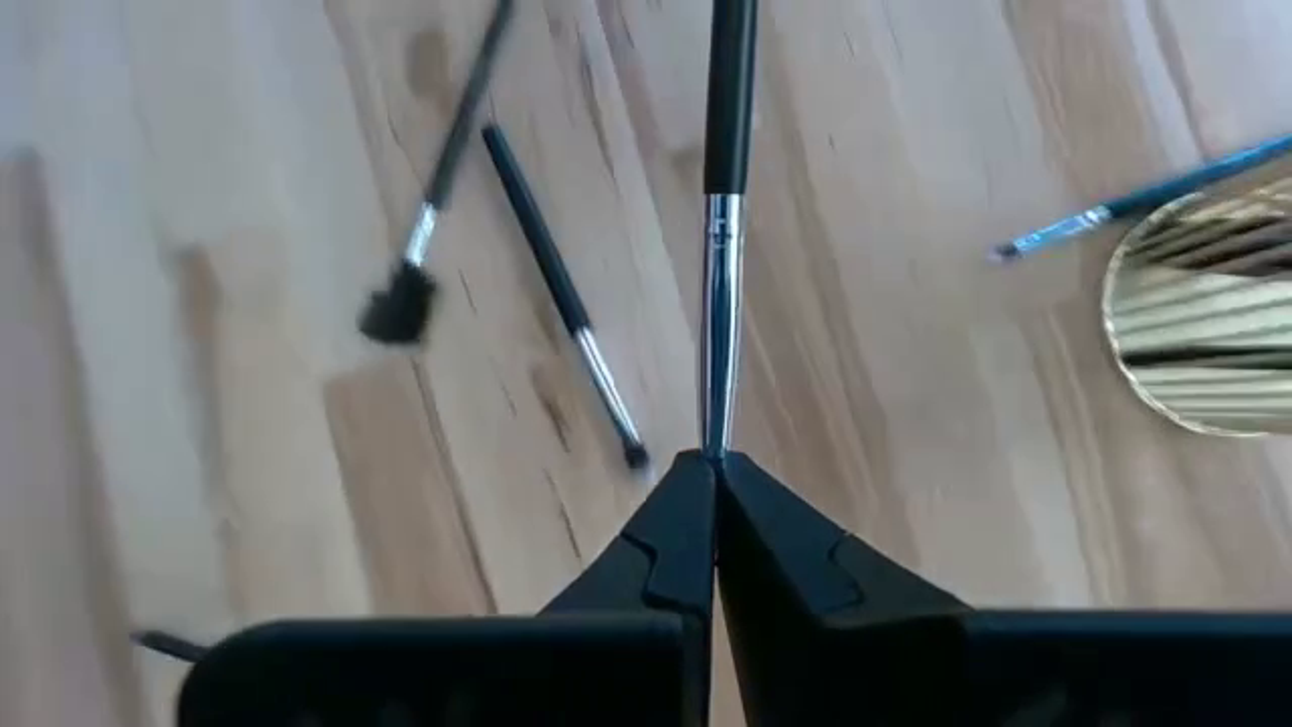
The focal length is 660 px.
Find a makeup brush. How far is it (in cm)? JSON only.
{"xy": [535, 231], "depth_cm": 22.8}
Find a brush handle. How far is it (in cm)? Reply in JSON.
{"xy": [572, 309], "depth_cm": 22.6}
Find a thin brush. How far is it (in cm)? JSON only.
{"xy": [1151, 198], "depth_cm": 21.2}
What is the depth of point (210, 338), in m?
0.239
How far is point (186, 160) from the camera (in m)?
0.245
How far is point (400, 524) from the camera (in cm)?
22.8
